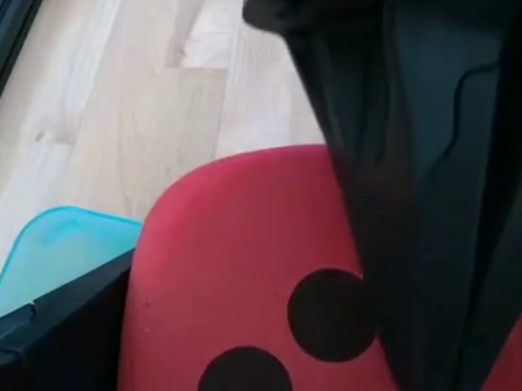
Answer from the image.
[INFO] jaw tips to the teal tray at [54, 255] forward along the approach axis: 12.2 centimeters
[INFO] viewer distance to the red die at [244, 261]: 7.8 centimeters
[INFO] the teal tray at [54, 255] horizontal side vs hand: left
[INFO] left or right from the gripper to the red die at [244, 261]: left
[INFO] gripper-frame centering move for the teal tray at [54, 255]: 13.6 centimeters left, 6.6 centimeters down
